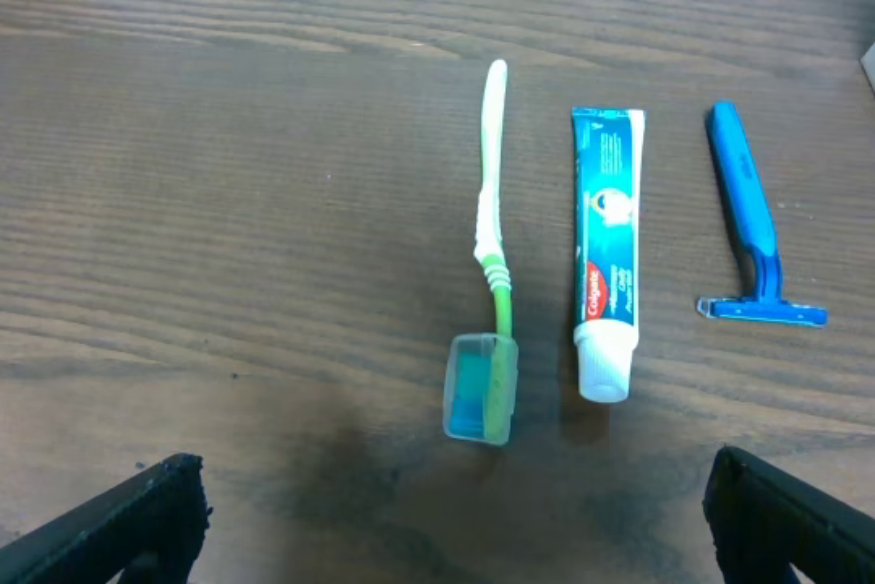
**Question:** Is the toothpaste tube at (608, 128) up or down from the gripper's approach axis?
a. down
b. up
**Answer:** b.

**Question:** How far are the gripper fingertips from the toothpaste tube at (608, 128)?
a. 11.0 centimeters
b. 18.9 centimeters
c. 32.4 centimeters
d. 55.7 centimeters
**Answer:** b.

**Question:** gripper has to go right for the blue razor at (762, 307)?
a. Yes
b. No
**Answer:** a.

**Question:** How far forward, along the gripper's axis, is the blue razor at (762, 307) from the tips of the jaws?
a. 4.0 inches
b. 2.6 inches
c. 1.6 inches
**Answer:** a.

